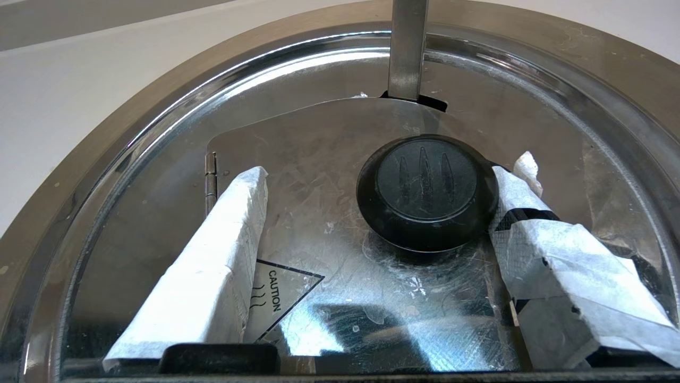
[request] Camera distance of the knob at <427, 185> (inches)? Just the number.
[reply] 4.1
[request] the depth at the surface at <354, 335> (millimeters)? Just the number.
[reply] 102
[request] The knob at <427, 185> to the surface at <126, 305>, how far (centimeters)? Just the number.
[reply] 11.3
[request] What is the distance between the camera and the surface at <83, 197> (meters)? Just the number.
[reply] 0.154
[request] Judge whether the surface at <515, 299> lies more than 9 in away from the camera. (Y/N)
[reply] N
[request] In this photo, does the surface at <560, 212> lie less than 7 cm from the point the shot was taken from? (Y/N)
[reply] N
